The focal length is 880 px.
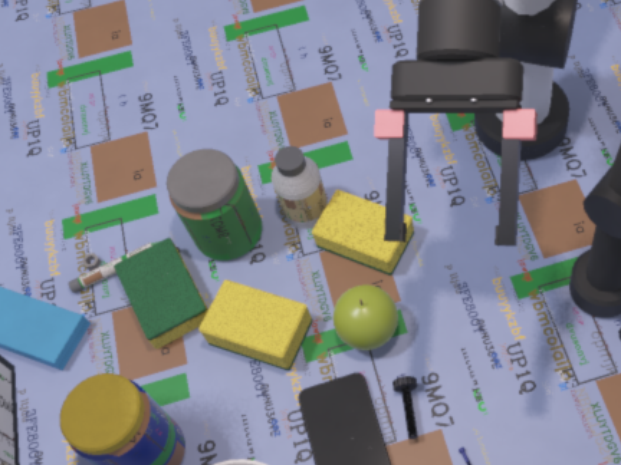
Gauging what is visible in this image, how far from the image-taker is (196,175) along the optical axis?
2.963 feet

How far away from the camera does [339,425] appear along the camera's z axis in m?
0.85

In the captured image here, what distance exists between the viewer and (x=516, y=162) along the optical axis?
2.061 ft

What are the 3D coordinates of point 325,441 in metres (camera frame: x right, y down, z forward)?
(0.015, 0.201, 0.850)

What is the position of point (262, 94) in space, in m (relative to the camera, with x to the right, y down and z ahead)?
(-0.057, -0.169, 1.090)

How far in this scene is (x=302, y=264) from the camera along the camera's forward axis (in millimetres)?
961

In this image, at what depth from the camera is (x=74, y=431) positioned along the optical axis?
0.77m

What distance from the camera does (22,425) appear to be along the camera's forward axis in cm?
92.4

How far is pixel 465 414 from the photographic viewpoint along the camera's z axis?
33.30 inches

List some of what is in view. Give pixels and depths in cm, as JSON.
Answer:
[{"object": "bottle", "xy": [298, 187], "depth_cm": 91.9}, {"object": "jar", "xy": [214, 204], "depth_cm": 88.7}, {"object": "sponge", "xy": [360, 233], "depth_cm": 92.9}]

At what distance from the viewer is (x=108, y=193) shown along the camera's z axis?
1053 mm
